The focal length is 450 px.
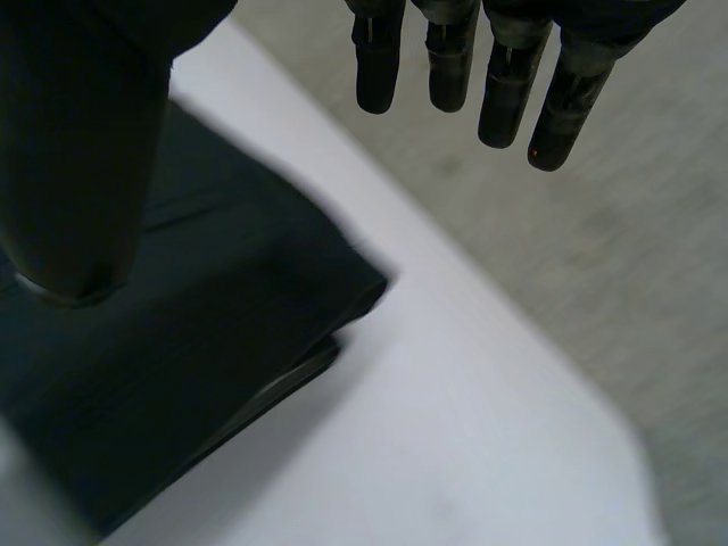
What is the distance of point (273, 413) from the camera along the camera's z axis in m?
0.256

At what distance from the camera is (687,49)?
0.470m

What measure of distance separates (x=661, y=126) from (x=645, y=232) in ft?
0.398

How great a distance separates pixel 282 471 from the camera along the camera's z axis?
235mm

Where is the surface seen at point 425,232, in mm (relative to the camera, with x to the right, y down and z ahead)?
(88, -49, 600)

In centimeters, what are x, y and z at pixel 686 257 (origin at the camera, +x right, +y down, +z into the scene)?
(38.5, -1.4, 52.3)

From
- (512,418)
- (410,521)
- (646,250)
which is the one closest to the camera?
(410,521)

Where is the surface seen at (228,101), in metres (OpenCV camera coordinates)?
(-0.142, -0.181, 0.481)

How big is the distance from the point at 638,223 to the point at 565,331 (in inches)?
6.57

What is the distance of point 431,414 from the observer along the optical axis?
345 millimetres

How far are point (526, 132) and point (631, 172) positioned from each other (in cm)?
13.1

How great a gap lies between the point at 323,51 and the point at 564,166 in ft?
1.211

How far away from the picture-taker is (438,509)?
0.935 feet

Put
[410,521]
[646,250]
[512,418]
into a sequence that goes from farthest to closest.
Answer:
1. [646,250]
2. [512,418]
3. [410,521]

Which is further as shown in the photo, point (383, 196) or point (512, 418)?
point (383, 196)

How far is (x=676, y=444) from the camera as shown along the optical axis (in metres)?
0.586

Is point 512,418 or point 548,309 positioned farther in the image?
point 548,309

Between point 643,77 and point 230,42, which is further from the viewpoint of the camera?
point 230,42

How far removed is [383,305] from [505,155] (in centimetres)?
29.9

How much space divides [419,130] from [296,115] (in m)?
0.168

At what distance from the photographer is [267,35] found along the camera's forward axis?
671mm

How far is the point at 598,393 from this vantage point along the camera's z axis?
0.609 meters

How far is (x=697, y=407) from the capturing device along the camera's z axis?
56.3 cm
